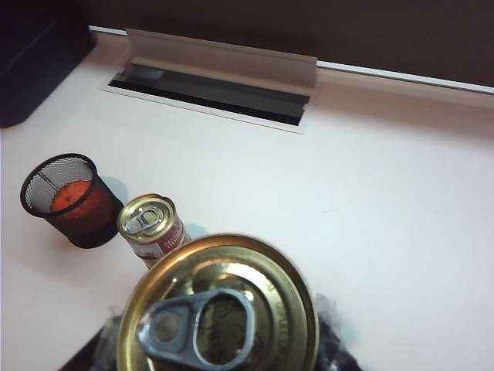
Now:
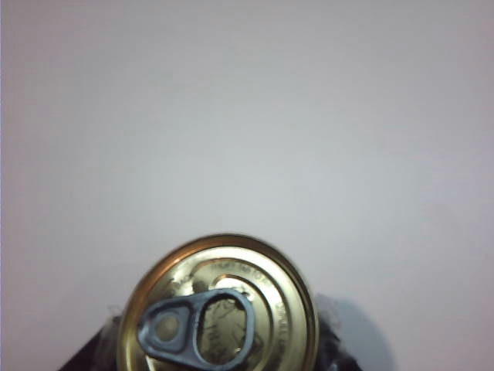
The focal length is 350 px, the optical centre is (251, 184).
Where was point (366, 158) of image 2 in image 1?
out of view
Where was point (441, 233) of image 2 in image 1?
out of view
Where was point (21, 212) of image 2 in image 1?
out of view
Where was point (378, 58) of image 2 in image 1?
[466, 355]
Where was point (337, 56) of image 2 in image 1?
[440, 344]
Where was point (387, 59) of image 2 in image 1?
[471, 359]
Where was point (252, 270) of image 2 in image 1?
moved
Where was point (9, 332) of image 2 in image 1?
out of view
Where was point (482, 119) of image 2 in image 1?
out of view
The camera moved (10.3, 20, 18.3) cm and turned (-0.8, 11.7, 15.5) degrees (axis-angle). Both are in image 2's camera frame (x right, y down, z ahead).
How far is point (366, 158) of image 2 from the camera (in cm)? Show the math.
Match in image 1: out of view, so can't triangulate
Estimated depth ≈ 19.1 cm
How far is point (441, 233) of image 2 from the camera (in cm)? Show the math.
Match in image 1: out of view, so can't triangulate
Estimated depth ≈ 16.6 cm
